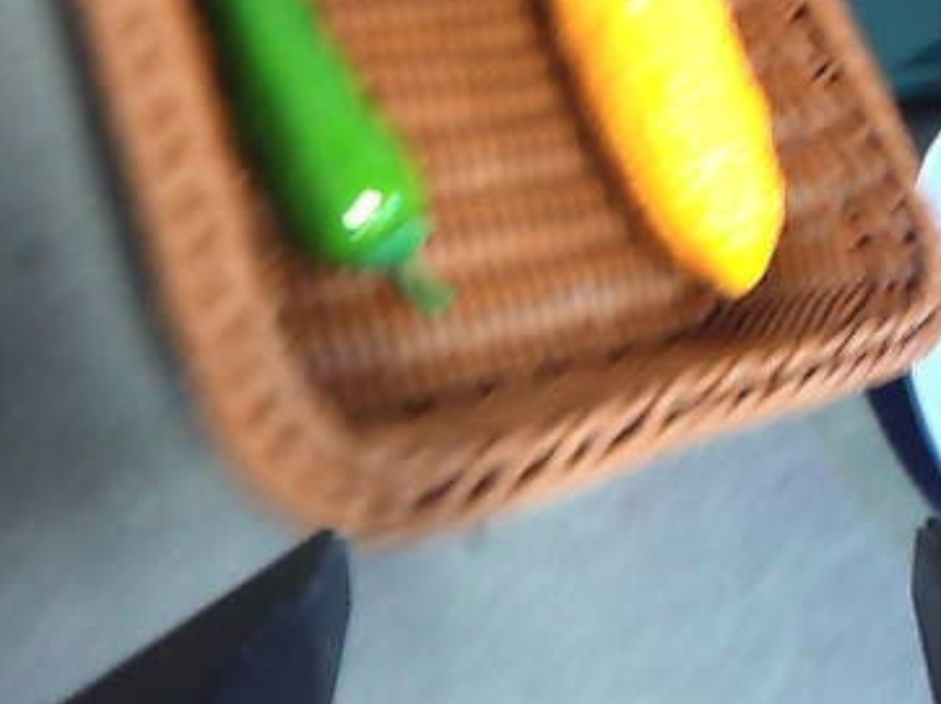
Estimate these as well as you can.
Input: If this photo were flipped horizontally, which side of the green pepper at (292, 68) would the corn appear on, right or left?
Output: left
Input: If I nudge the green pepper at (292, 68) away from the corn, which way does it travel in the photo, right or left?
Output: left
